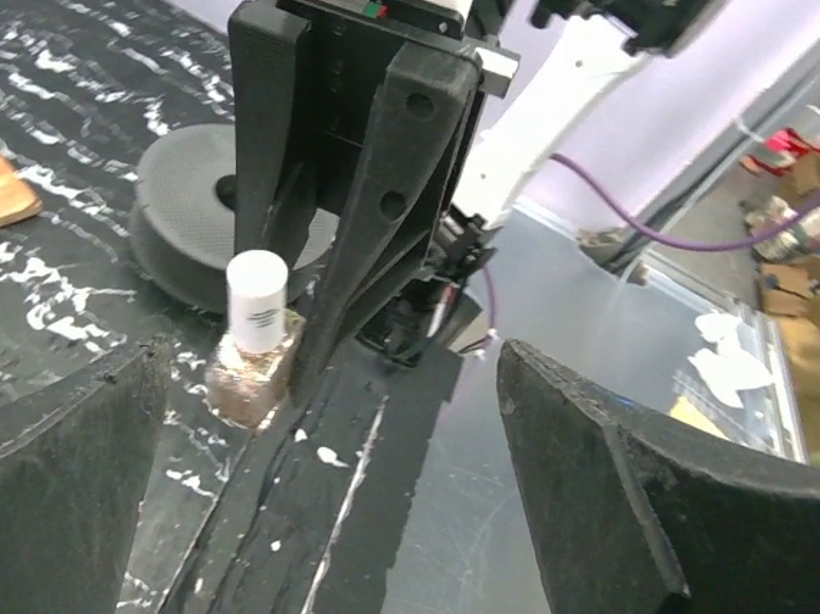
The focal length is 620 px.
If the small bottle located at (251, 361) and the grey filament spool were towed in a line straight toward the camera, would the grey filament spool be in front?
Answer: no
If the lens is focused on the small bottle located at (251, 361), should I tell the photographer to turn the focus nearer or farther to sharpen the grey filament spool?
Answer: farther
